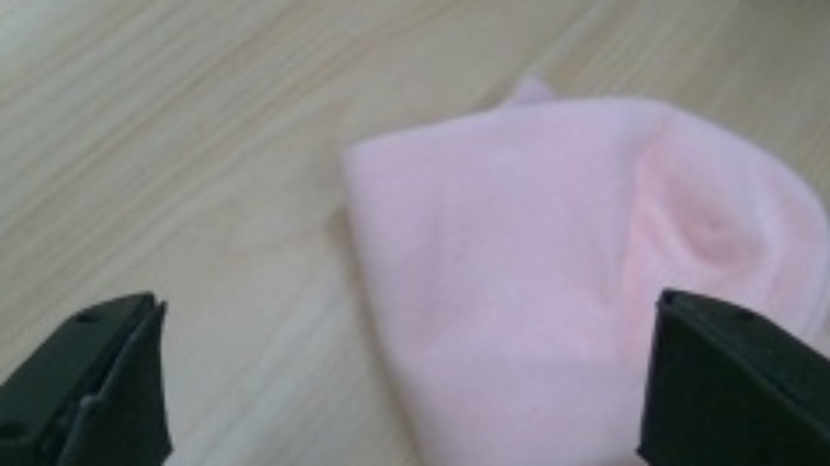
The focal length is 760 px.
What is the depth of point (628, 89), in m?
0.206
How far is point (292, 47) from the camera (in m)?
0.201
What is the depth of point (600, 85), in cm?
20.5
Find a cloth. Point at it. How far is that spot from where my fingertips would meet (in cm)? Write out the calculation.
Where the fingertips would meet: at (400, 308), depth ≈ 11.2 cm
Cloth: at (548, 208), depth ≈ 16.9 cm
Ahead = object depth - fingertip depth = 16.9 - 11.2 = 5.7 cm
Right of the fingertips ≈ 3.8 cm
Down from the fingertips ≈ -2.1 cm
Straight-line distance = sqrt(ahead^2 + right^2 + down^2) = sqrt(5.7^2 + 3.8^2 + (-2.1)^2) = 7.2 cm
